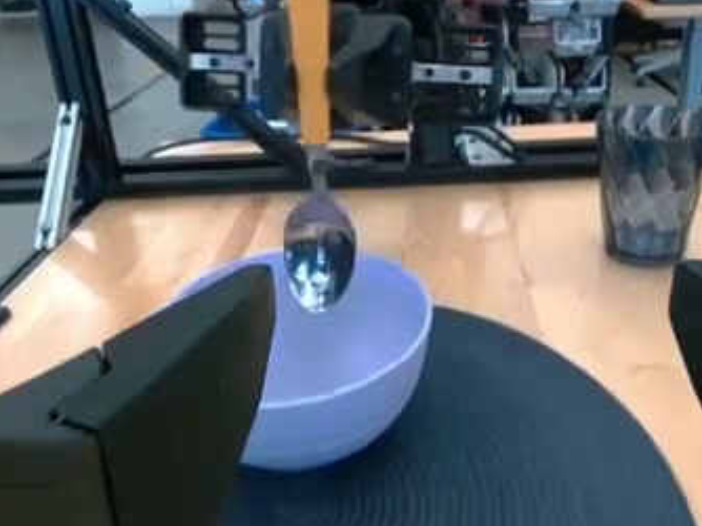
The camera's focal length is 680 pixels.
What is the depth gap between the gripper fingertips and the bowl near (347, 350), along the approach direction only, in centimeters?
25.8 cm

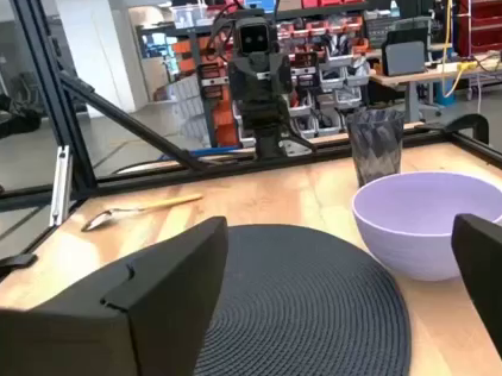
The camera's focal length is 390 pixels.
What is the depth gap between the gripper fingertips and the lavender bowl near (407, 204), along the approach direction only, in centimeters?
30.6 cm

